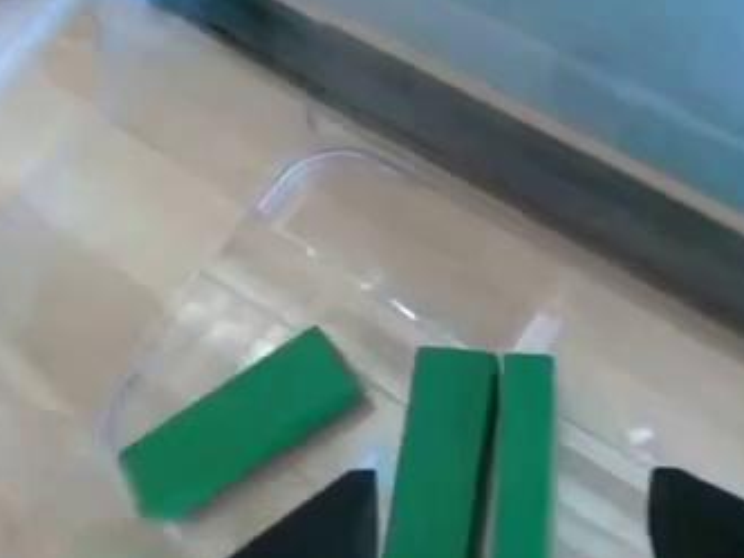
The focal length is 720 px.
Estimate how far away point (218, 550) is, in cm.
21.7
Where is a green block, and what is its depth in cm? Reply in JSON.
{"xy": [294, 391], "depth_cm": 21.7}
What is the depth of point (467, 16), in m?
0.253
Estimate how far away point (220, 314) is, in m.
0.242
